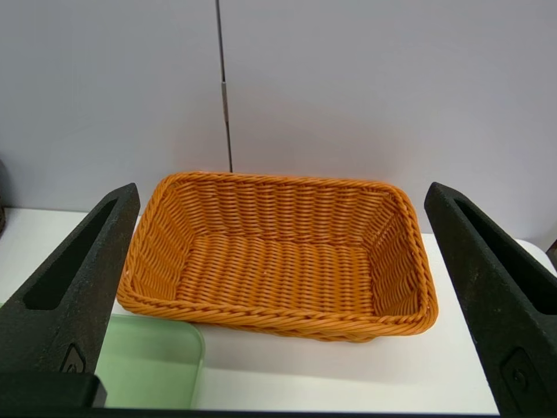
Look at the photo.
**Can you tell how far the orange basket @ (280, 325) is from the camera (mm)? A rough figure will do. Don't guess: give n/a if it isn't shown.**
330

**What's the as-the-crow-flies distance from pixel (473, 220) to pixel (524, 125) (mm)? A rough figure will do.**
381

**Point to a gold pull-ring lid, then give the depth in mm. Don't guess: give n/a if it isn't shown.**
n/a

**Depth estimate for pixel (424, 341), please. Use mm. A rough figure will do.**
416

